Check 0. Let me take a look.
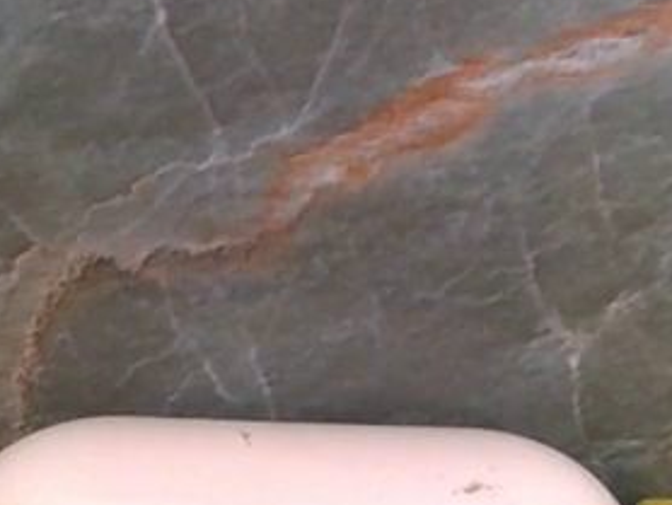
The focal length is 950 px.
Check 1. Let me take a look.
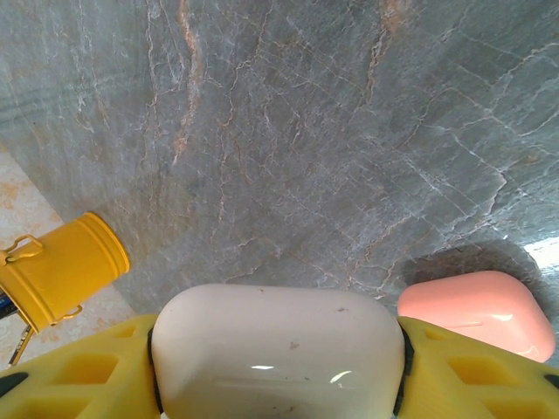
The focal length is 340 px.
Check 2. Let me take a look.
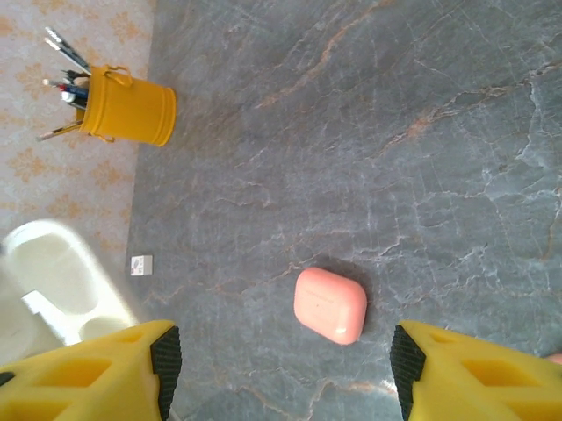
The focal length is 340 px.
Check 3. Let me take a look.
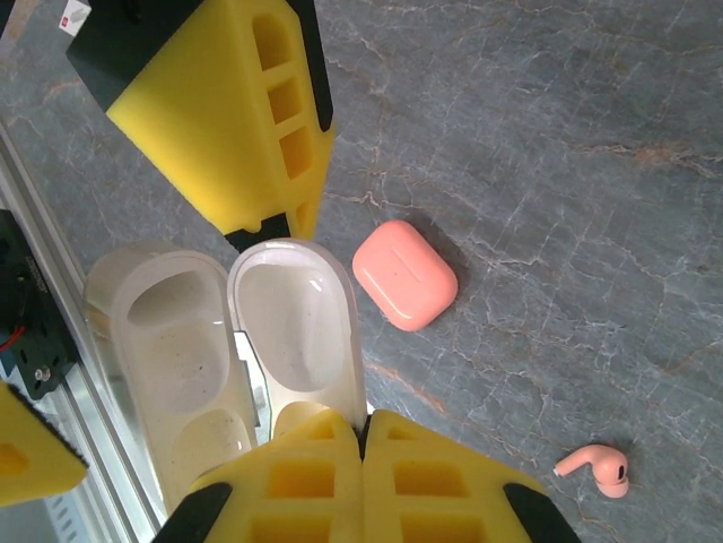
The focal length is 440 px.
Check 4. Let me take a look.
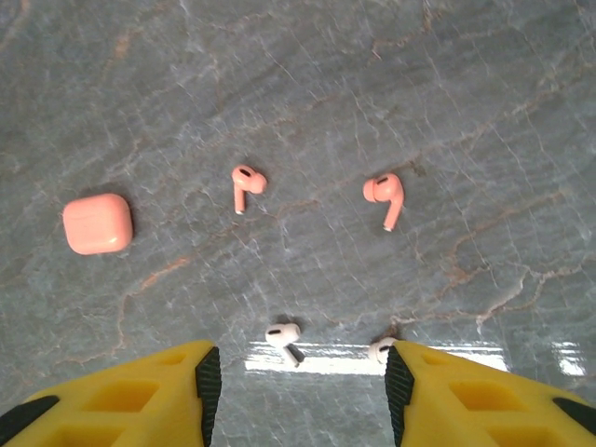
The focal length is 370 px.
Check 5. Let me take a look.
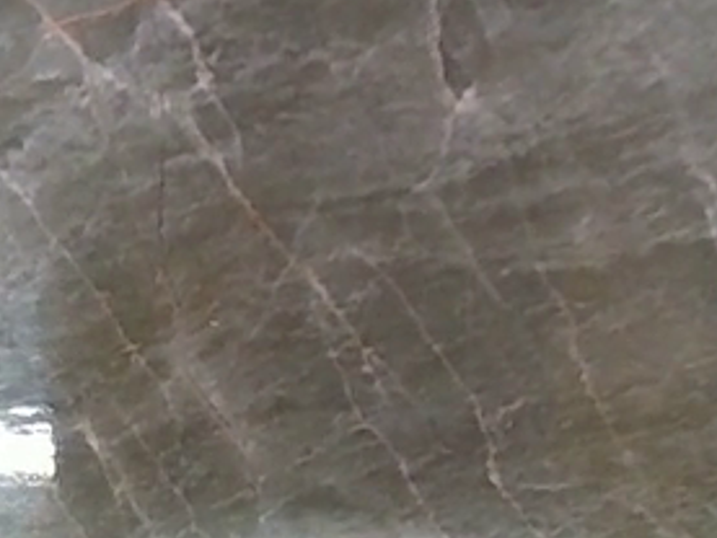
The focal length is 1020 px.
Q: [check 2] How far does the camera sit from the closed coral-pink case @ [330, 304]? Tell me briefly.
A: About 23.5 cm.
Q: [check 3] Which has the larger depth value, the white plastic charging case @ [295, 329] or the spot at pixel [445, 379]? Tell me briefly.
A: The spot at pixel [445, 379] is the more distant one.
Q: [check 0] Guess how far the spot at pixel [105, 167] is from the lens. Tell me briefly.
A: The spot at pixel [105, 167] sits about 7.8 cm away.
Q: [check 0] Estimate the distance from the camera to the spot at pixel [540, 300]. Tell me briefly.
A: Looks like 8.4 cm.
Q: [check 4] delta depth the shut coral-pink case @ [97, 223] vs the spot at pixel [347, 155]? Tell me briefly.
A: Approximately 5.1 cm.
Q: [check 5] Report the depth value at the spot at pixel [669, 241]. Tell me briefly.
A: It's about 8.8 cm away.
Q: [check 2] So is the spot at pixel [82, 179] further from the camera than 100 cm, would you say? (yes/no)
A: No
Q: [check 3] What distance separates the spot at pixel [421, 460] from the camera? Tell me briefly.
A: I'd estimate 7.0 cm.
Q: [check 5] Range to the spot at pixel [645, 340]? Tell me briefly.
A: Estimated at 9.1 cm.
